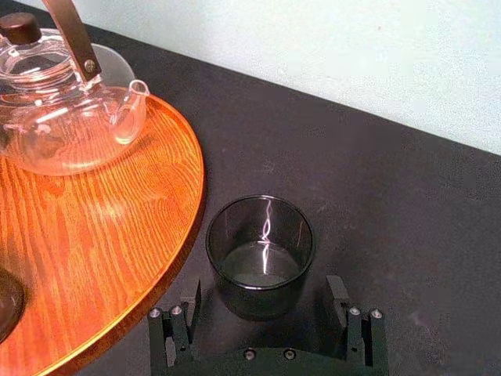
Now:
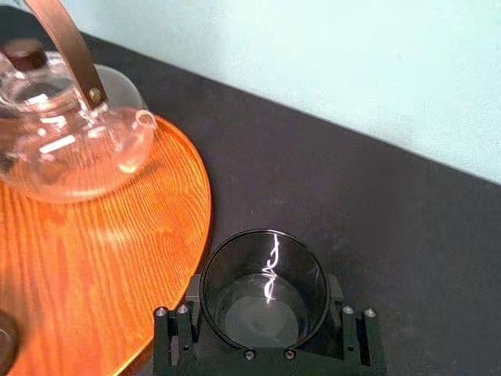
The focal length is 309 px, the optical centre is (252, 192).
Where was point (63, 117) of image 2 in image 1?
[57, 90]
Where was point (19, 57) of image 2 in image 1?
[15, 29]
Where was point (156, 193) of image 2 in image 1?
[150, 165]
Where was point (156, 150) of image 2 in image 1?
[150, 126]
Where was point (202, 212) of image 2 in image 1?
[195, 179]
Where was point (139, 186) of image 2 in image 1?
[134, 158]
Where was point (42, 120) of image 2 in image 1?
[37, 92]
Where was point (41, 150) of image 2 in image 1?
[37, 121]
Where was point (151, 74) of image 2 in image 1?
[142, 57]
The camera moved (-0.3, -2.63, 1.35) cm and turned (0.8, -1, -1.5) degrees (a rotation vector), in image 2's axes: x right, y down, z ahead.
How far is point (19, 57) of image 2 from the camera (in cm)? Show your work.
In image 1: (15, 29)
Lens distortion: small
Without the rotation = (15, 29) rotated by (-0.8, 1, 1.5) degrees = (29, 31)
Parallax in y = 31 - 57 = -26 px
Pixels from centre = 31 - 192 = -161 px
Depth = (focal length · move down - pixels from centre · move ahead) / parallax = (309 · (-2.63) - (-161) · 1.35) / (-26) = (-812.67 - (-217.35)) / (-26) = -595.32 / (-26) = 22.9 cm
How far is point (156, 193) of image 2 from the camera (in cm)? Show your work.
In image 1: (150, 165)
Lens distortion: small
Without the rotation = (150, 165) rotated by (-0.8, 1, 1.5) degrees = (157, 167)
Parallax in y = 167 - 193 = -26 px
Pixels from centre = 167 - 192 = -25 px
Depth = (focal length · move down - pixels from centre · move ahead) / parallax = (309 · (-2.63) - (-25) · 1.35) / (-26) = (-812.67 - (-33.75)) / (-26) = -778.92 / (-26) = 30.0 cm
